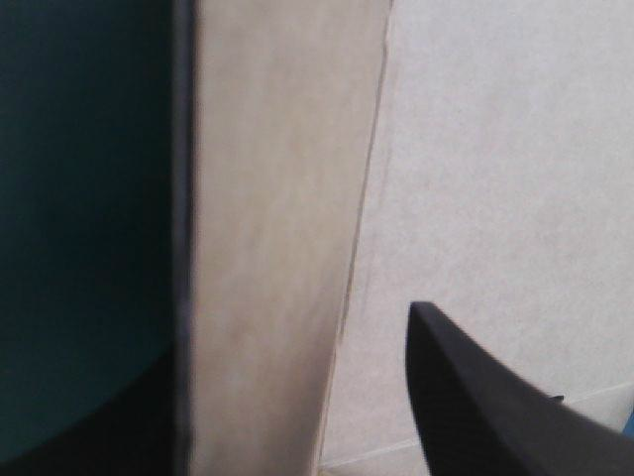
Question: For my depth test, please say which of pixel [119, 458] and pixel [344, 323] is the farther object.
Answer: pixel [344, 323]

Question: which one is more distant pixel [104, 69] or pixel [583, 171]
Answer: pixel [583, 171]

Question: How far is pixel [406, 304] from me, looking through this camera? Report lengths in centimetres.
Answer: 16.9 centimeters

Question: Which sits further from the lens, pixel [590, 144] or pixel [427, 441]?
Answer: pixel [590, 144]

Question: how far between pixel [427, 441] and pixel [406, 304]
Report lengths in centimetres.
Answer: 6.8 centimeters

